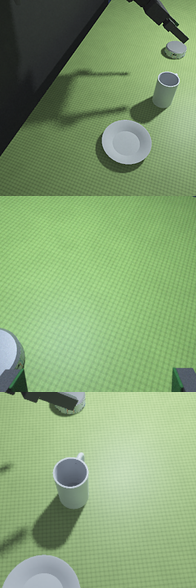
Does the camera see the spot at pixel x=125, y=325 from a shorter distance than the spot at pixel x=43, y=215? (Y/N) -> Y
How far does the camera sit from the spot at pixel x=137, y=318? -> approx. 15.0 in
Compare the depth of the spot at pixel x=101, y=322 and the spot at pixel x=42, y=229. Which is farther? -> the spot at pixel x=42, y=229
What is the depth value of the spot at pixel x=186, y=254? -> approx. 18.8 in
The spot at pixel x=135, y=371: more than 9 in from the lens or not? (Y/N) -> Y
